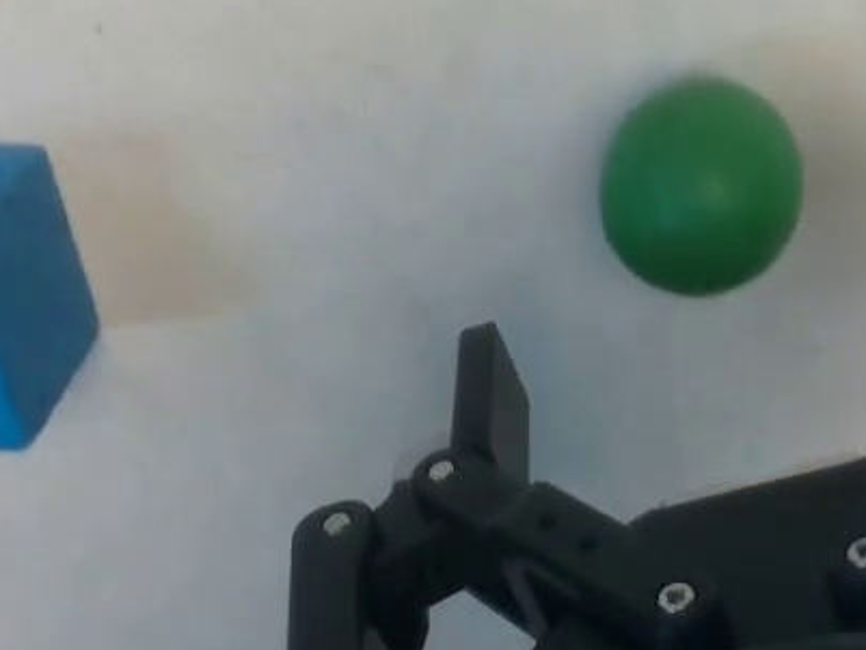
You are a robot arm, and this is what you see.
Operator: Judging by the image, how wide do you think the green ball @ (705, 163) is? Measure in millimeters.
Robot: Looks like 40 millimeters.
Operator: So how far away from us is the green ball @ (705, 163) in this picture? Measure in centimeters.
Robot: I'd estimate 24.9 centimeters.
